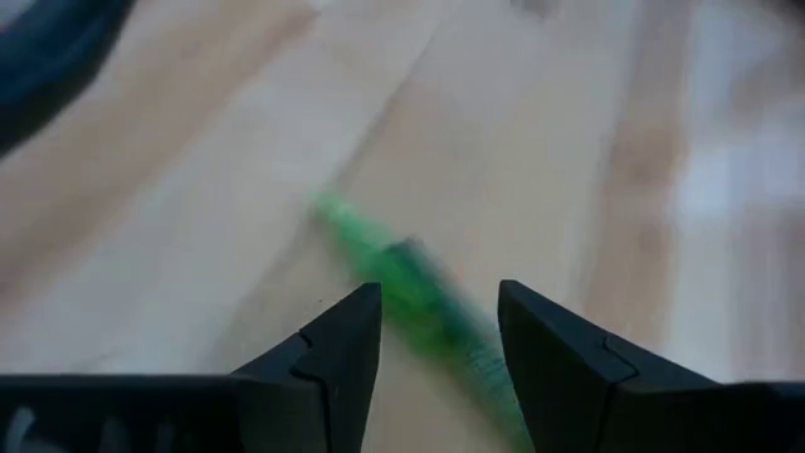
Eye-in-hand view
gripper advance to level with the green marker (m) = 0.01
